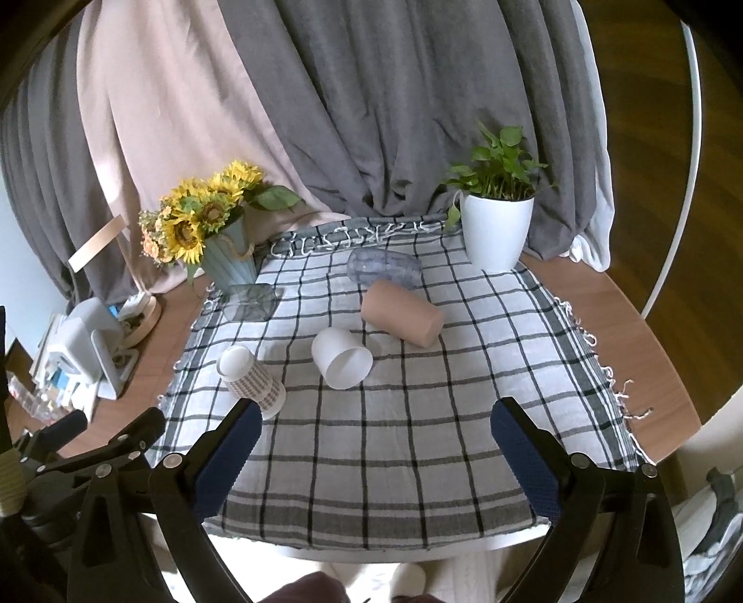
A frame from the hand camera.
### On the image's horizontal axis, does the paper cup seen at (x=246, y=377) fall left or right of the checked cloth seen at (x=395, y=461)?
left

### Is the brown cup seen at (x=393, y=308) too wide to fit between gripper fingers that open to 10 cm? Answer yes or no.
No.

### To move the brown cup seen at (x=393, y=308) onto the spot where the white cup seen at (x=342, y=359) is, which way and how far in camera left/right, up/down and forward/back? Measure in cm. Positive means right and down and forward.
(-7, 6, -5)

